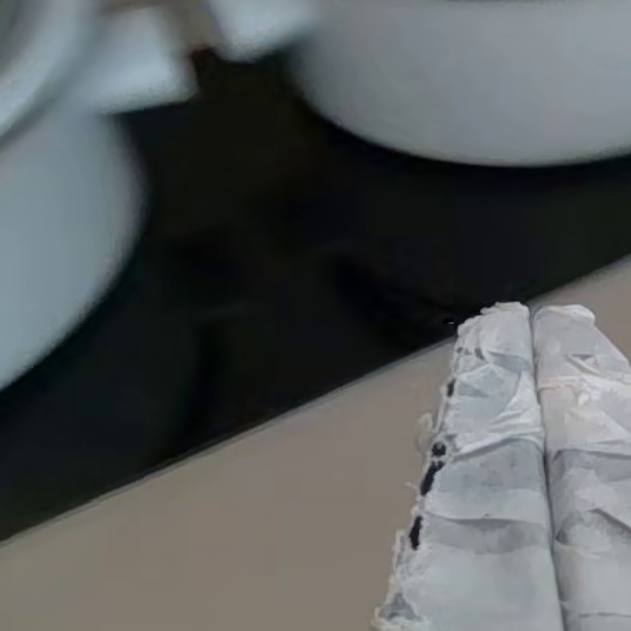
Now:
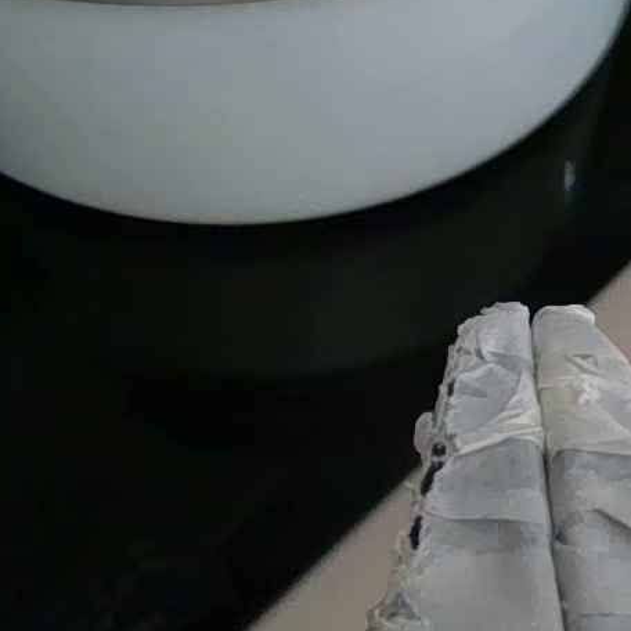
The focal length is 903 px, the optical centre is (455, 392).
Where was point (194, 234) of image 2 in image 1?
[441, 171]
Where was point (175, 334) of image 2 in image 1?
[415, 217]
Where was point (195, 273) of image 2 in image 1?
[436, 189]
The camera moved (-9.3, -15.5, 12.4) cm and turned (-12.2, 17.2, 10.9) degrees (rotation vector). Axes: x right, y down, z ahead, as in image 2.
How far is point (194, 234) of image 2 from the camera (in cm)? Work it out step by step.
In image 1: (441, 171)
Lens distortion: small
Without the rotation = (441, 171) rotated by (12.2, -17.2, -10.9) degrees = (78, -33)
Shift in y = -33 - 234 = -267 px
Pixels from centre = -33 - 392 = -425 px
Depth = (focal length · move down - pixels from centre · move ahead) / shift = (903 · (-15.5) - (-425) · 12.4) / (-267) = (-13996.5 - (-5270)) / (-267) = -8726.5 / (-267) = 32.7 cm
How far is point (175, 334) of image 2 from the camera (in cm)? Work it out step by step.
In image 1: (415, 217)
Lens distortion: small
Without the rotation = (415, 217) rotated by (12.2, -17.2, -10.9) degrees = (60, 26)
Shift in y = 26 - 334 = -308 px
Pixels from centre = 26 - 392 = -366 px
Depth = (focal length · move down - pixels from centre · move ahead) / shift = (903 · (-15.5) - (-366) · 12.4) / (-308) = (-13996.5 - (-4538.4)) / (-308) = -9458.1 / (-308) = 30.7 cm
